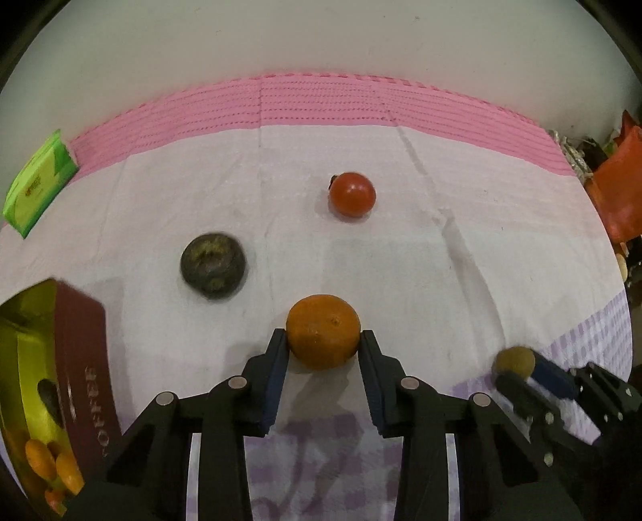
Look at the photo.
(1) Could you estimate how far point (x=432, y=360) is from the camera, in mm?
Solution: About 135 millimetres
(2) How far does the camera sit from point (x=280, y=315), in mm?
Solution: About 140 millimetres
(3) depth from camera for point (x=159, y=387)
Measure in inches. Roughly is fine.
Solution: About 4 inches
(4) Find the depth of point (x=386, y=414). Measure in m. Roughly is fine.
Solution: About 0.07 metres
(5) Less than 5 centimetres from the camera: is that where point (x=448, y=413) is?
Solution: No
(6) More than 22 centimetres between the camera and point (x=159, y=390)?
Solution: No
